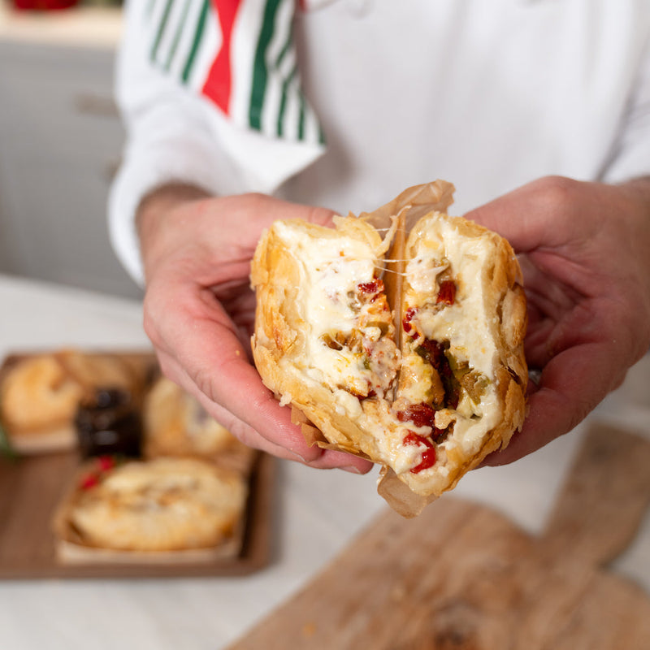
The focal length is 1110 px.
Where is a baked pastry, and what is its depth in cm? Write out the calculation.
Position in the image: (395, 340)
Opposite edges: (297, 220), (478, 464)
Size in the image = √((478 - 297)² + (464 - 220)²) = 304 px
Actual size ≈ 11.5 cm
Depth = focal length · actual size / size in the image = 1110 · 11.5 / 304 = 42.0 cm
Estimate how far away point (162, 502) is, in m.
0.602
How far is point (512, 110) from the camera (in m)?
0.577
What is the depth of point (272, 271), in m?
0.430
